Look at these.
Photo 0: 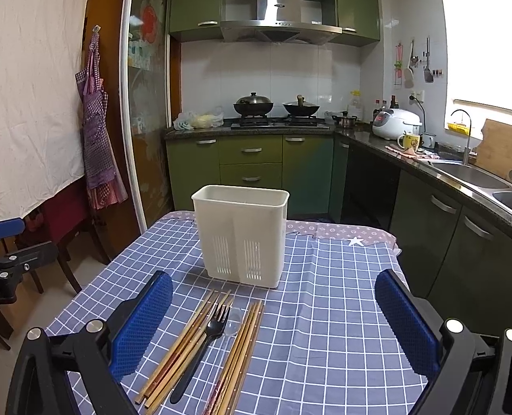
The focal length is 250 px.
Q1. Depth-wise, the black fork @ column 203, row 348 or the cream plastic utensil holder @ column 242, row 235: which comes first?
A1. The black fork is nearer.

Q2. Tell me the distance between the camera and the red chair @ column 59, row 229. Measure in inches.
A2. The camera is 42.0 inches from the red chair @ column 59, row 229.

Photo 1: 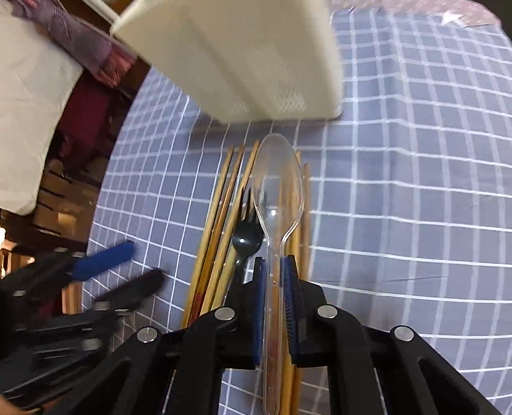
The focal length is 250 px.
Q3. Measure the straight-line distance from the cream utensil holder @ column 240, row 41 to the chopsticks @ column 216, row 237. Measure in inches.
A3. It's about 6.6 inches.

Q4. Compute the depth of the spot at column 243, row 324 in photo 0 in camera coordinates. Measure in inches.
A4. Maybe 13.2 inches.

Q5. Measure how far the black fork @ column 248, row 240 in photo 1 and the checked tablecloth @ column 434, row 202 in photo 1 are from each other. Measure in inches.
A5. It's about 6.2 inches.

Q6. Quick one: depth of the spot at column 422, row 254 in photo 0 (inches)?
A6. That's 31.8 inches.

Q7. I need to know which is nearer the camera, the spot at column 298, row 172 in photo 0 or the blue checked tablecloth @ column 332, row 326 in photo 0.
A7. The blue checked tablecloth @ column 332, row 326 in photo 0 is nearer.

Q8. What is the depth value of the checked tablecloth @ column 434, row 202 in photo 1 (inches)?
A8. 6.2 inches or so.

